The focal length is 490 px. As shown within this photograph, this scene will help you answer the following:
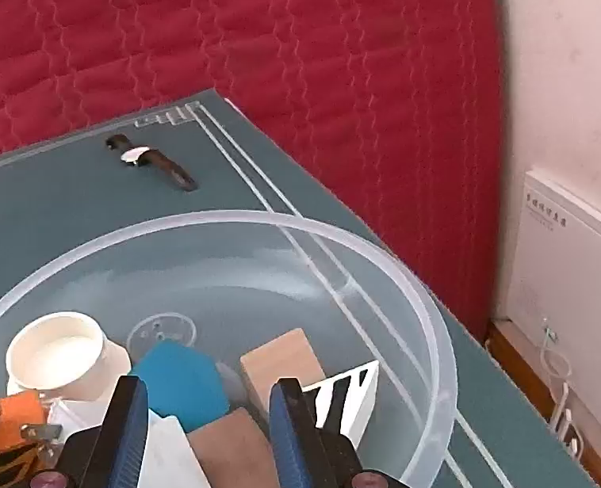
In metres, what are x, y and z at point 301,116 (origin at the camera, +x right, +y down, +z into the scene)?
(0.005, -0.180, 0.681)

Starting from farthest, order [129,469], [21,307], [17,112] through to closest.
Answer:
[17,112], [21,307], [129,469]

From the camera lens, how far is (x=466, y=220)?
34.86 inches

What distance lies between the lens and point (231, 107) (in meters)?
0.56

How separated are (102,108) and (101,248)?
397 millimetres

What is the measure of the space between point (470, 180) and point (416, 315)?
712mm

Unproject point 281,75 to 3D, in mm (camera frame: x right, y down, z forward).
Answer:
(-20, -231, 647)

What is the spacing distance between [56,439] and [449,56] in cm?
75.7

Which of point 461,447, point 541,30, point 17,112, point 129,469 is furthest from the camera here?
point 541,30

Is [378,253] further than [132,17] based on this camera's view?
No

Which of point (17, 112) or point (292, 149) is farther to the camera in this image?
point (292, 149)

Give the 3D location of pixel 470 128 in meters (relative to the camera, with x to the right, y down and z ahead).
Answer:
(0.299, -0.196, 0.796)

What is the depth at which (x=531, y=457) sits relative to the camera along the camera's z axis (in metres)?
0.17

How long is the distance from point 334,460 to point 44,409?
0.13m

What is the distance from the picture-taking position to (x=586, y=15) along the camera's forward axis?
57.4 centimetres

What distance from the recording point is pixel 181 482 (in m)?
0.15

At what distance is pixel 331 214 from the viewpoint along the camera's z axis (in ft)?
1.09

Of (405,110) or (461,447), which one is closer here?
(461,447)

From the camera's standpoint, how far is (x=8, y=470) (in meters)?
0.14

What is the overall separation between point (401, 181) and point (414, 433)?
64.5 centimetres

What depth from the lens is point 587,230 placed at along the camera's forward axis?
70.1cm

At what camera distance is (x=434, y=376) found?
0.17 meters

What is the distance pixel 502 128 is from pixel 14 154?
2.598 feet
